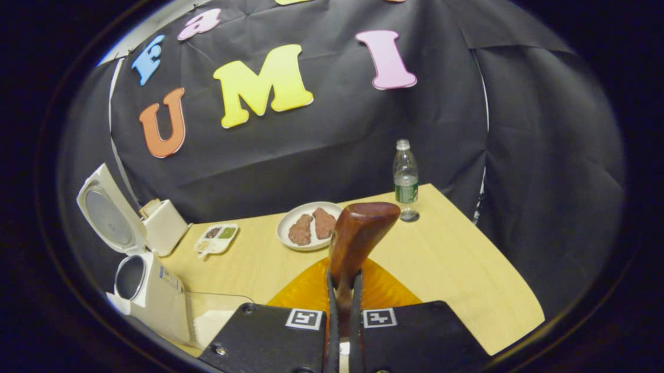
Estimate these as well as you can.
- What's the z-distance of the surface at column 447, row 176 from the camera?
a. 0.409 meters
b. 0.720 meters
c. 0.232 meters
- b
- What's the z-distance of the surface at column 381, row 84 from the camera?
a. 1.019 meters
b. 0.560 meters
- b
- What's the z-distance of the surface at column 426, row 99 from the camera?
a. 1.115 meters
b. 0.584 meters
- b
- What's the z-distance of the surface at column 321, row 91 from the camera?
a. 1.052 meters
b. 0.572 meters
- b
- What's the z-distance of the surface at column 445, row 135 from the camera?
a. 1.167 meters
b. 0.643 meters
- b
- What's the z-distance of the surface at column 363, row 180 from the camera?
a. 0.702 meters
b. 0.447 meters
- a
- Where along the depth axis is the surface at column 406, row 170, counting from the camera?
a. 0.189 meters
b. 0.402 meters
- b
